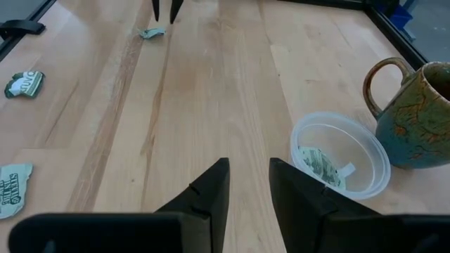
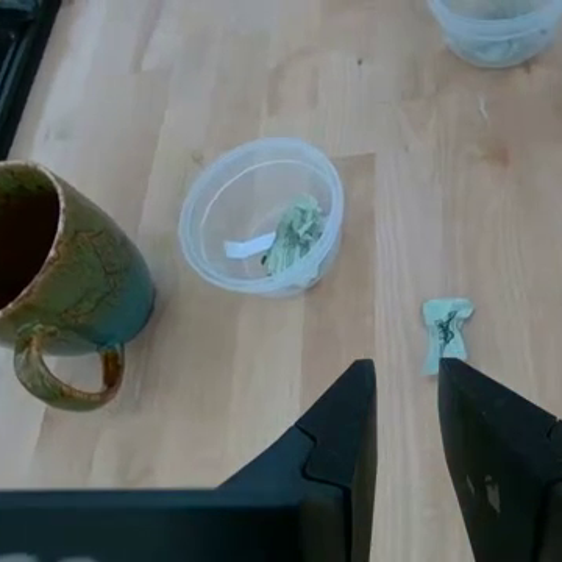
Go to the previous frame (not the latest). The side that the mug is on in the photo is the right.
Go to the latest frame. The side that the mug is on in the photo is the left.
